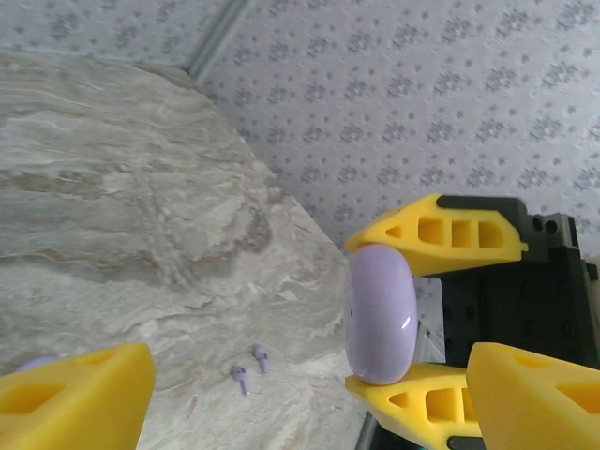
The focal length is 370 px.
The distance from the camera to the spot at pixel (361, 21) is 708 millimeters.
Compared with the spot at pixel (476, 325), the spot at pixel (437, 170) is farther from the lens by 583 millimeters.
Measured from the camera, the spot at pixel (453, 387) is 117 millimeters away.
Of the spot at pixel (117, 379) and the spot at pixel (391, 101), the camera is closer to the spot at pixel (117, 379).
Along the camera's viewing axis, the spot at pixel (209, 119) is 746 millimeters out.
